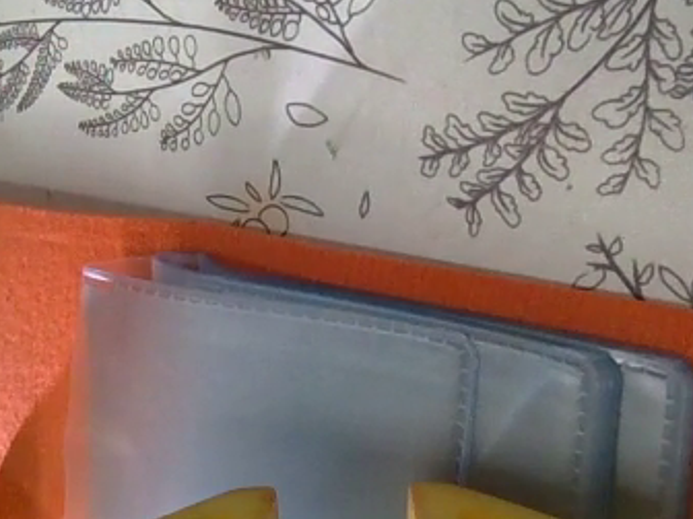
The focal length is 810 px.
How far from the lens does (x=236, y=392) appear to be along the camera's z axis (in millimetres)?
102

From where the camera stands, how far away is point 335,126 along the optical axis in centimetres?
10.3

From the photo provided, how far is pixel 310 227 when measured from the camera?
0.353ft

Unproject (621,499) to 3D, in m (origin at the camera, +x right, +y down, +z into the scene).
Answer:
(0.029, 0.025, 0.085)

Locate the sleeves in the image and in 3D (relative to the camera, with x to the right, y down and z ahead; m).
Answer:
(287, 394), at (-0.007, 0.016, 0.098)

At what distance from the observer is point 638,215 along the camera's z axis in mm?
85

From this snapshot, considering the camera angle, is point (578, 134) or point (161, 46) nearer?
point (578, 134)

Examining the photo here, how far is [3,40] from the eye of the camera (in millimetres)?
137

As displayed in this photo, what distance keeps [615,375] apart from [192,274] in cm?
5.4

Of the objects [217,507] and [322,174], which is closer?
[217,507]

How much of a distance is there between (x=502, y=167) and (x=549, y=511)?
0.124 feet

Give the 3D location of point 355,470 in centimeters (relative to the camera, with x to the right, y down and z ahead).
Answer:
(0.1, 2.5, 9.6)

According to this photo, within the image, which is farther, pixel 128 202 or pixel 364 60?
pixel 128 202

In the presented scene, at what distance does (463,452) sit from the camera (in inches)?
3.51

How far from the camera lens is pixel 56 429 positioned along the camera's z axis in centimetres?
12.6

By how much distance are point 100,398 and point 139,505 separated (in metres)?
0.016

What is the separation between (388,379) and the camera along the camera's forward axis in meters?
0.091
